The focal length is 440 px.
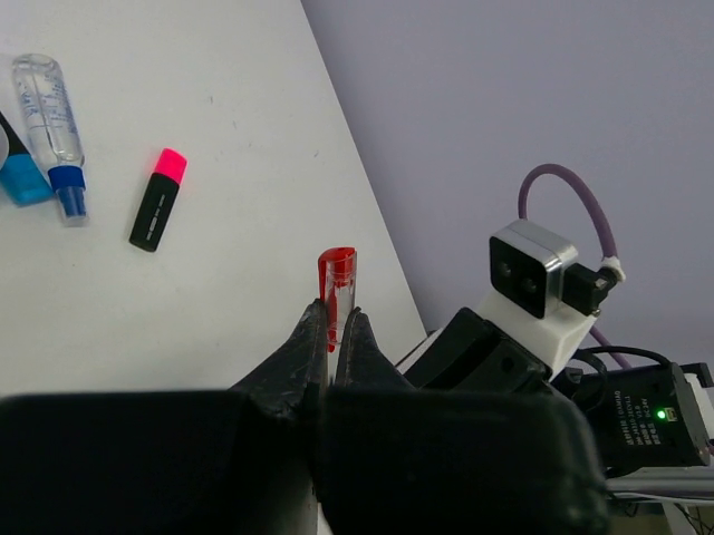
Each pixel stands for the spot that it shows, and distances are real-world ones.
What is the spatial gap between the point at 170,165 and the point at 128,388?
0.675 feet

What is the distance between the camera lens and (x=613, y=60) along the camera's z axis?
57.4 cm

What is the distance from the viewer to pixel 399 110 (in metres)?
0.737

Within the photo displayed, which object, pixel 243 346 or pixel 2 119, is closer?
pixel 2 119

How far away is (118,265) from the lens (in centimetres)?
36.3

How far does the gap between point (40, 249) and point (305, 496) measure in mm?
339

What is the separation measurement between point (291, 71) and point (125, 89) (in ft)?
0.970

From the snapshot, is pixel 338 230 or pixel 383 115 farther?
pixel 383 115

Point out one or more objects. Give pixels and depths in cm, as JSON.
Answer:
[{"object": "small red cap", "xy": [337, 276], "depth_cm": 13.6}]

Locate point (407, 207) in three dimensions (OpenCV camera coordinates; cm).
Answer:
(8.8, -11.1, 76.5)

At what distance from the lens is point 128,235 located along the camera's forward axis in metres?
0.377

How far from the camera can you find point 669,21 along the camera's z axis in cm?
53.7

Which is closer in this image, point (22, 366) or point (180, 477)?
point (180, 477)

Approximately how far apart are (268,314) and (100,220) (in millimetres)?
188

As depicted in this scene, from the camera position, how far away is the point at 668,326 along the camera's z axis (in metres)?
0.603

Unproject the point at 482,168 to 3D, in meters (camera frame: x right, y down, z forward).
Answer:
(0.197, -0.162, 0.688)

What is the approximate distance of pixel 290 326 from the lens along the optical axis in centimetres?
50.1

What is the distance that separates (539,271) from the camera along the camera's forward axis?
21.8cm
